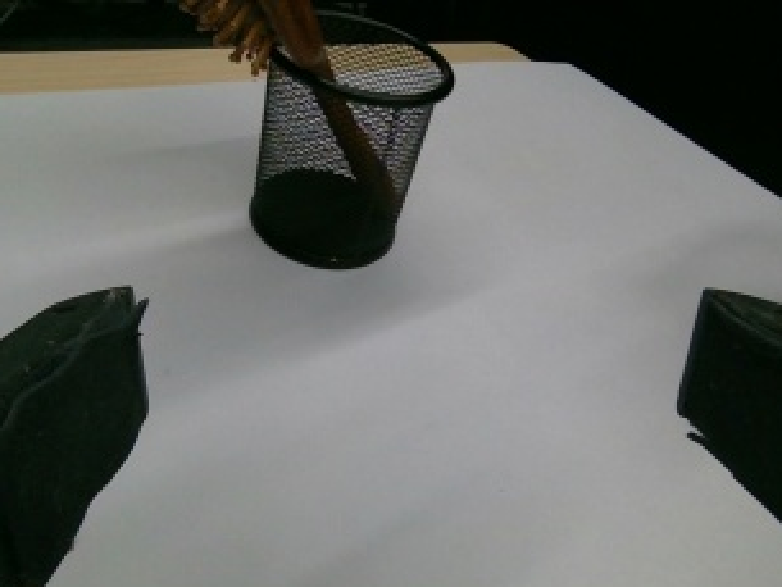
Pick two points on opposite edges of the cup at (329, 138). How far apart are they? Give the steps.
Actual span: about 7.4 cm
Opposite edges: (265, 114), (414, 170)
Span in pixels = sqrt((414 - 265)^2 + (170 - 114)^2) = 159 px
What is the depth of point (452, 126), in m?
0.444
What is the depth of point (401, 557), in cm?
19.7
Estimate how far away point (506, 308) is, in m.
0.306
